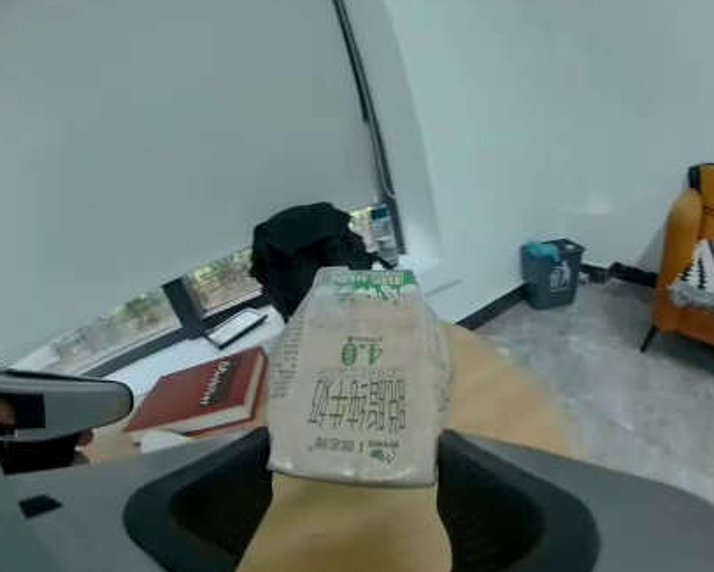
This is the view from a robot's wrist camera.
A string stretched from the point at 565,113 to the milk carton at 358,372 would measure 179.2 cm.
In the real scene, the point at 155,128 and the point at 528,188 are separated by 150.5 cm, point to point.
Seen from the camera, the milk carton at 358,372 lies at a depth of 9.2 cm.
